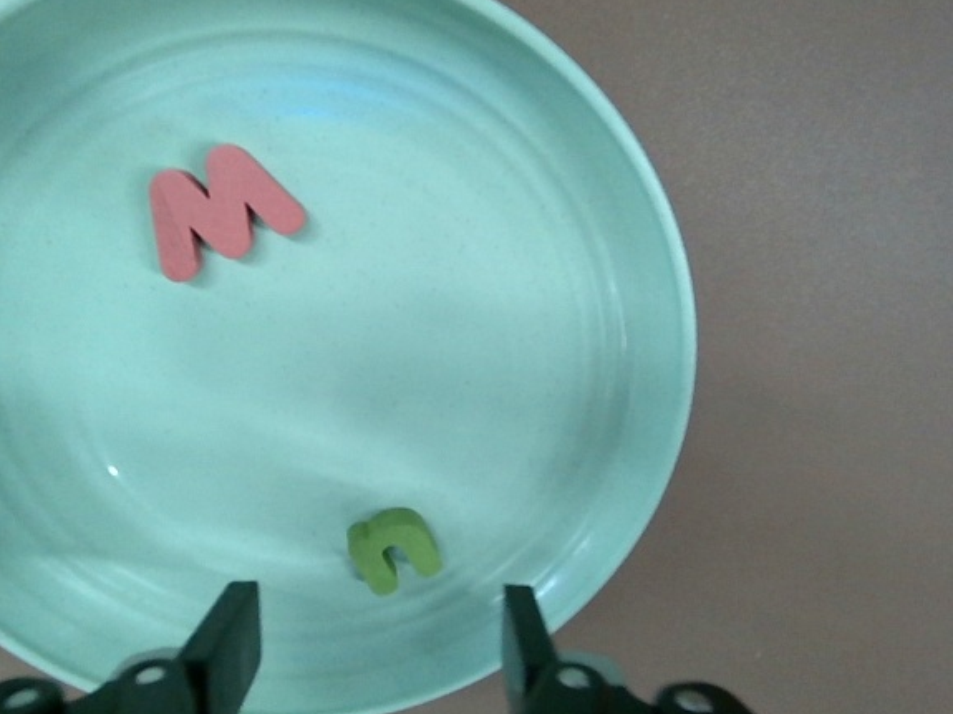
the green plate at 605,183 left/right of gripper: right
